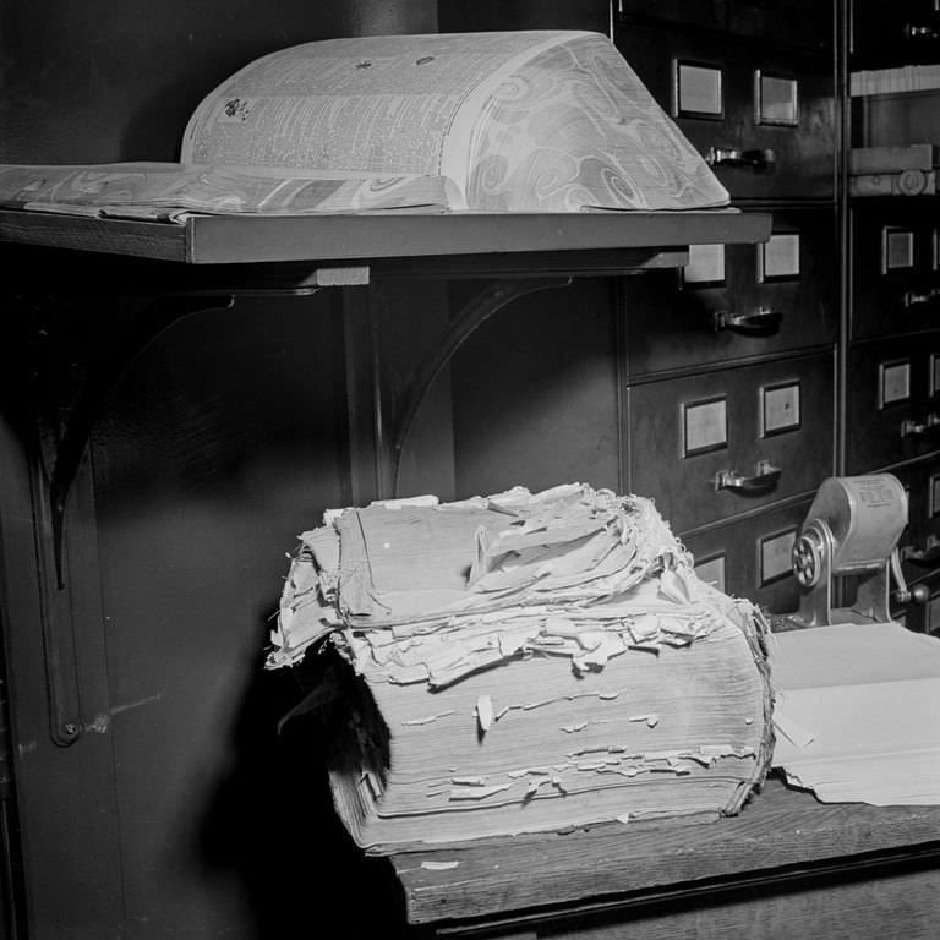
<question>I want the one farther from the camera, the hand-crank pencil sharpener at (853,550) or the worn thick book at (524,667). Use a full sentence.</question>
<answer>Looking at the hand-crank pencil sharpener at (853,550) and the worn thick book at (524,667), the one further back is the hand-crank pencil sharpener.</answer>
<question>I'd like the real length of the worn thick book at (524,667), please. (in m) Use a full sentence.</question>
<answer>The length of the worn thick book at (524,667) is about 0.28 m.</answer>
